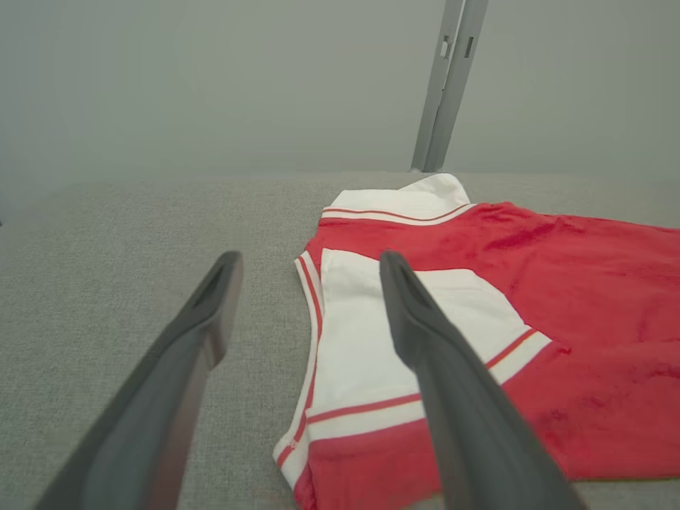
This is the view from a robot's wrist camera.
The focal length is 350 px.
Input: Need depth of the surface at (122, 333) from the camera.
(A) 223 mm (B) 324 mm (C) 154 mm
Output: A
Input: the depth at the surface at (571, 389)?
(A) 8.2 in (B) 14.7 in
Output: A
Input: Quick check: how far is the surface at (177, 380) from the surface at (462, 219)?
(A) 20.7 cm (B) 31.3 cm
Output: B
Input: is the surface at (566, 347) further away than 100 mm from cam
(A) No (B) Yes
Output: B
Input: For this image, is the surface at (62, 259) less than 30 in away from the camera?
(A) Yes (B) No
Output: A
